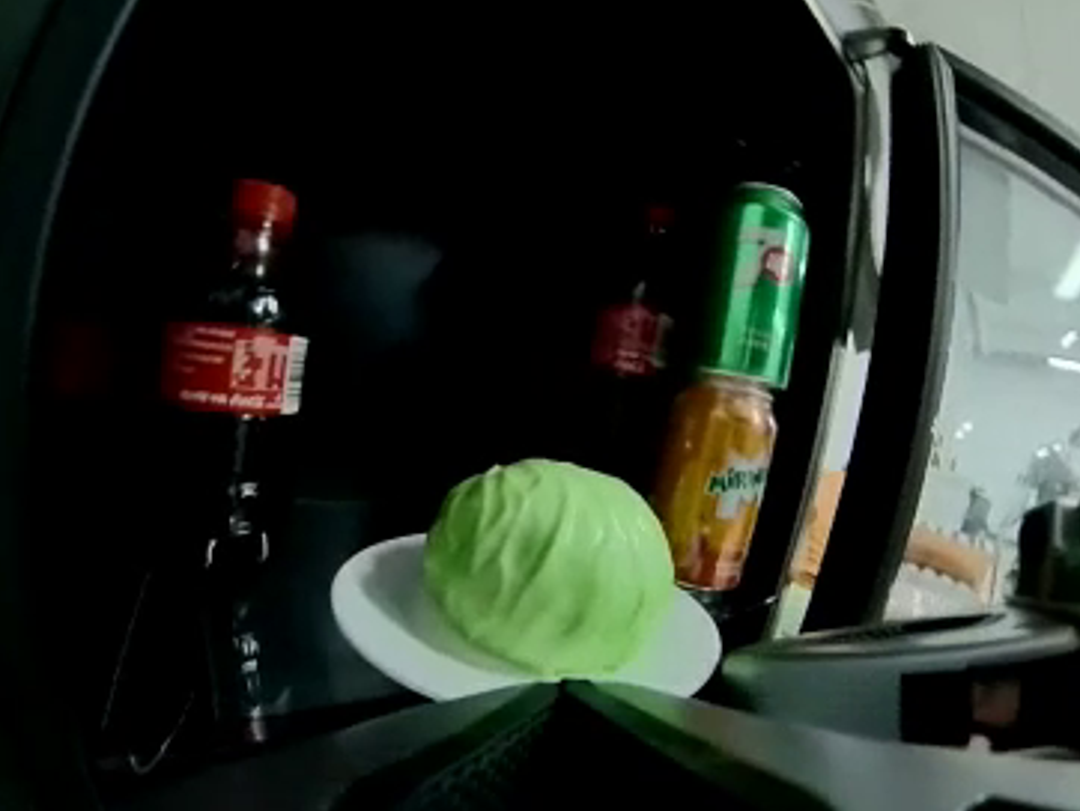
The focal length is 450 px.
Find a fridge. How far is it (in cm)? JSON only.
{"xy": [666, 37], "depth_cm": 21.4}
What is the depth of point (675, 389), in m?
0.263
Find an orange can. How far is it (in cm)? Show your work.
Pixel: (717, 448)
Opposite edges: (662, 470), (760, 493)
Size in the image = sqrt((760 - 662)**2 + (493 - 470)**2) = 101 px
Physical size ~ 5.2 cm
Depth = focal length * physical size / size in the image = 450 * 5.2 / 101 = 23.2 cm
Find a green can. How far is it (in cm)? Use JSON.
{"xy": [759, 281], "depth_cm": 20.2}
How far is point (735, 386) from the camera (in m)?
0.214
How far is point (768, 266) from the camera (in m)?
0.200
